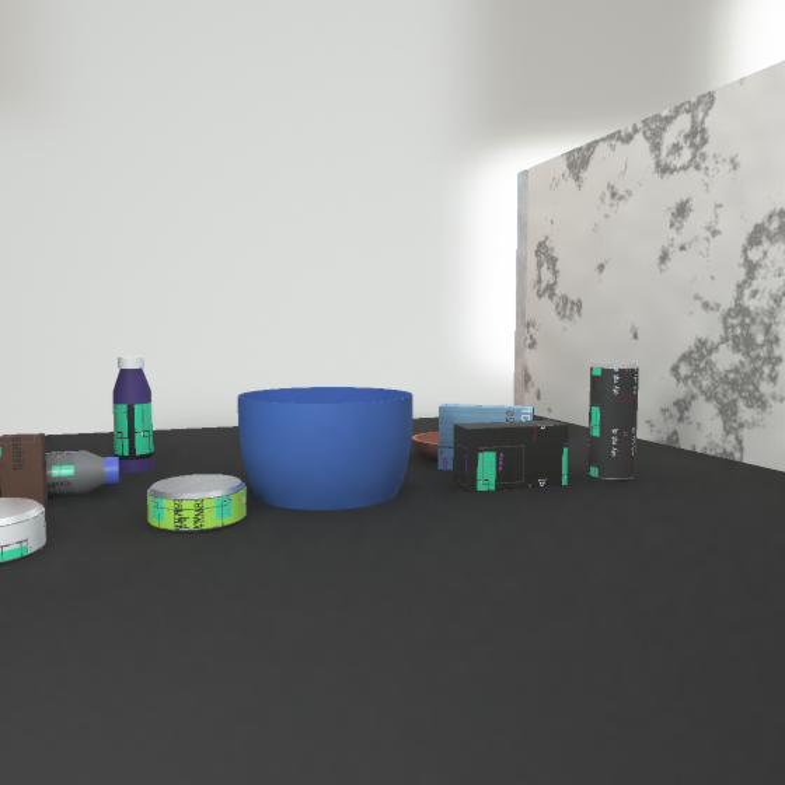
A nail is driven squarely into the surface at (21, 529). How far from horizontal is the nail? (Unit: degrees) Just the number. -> 1
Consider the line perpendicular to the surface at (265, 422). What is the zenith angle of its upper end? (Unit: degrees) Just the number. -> 89
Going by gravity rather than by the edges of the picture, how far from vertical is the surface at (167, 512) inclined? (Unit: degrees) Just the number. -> 0
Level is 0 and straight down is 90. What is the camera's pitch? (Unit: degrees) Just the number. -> 5
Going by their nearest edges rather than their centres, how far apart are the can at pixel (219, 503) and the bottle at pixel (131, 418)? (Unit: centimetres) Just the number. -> 21
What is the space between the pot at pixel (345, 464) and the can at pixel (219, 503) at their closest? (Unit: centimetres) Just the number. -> 3
